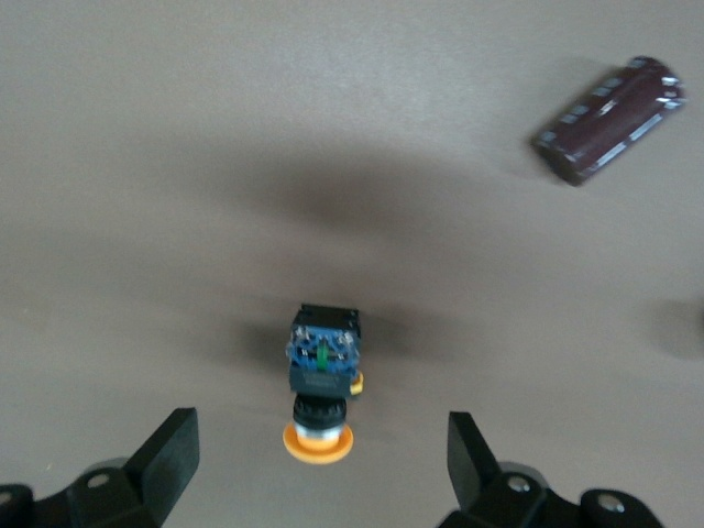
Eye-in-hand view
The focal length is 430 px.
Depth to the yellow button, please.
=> 215 mm from the camera.
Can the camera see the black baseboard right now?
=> No
